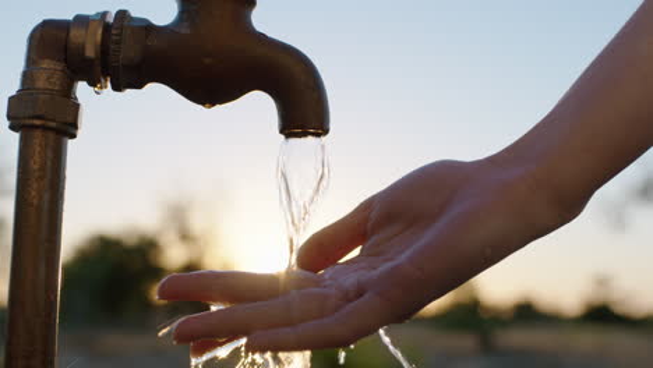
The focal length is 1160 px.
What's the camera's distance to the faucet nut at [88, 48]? About 49.2 centimeters.
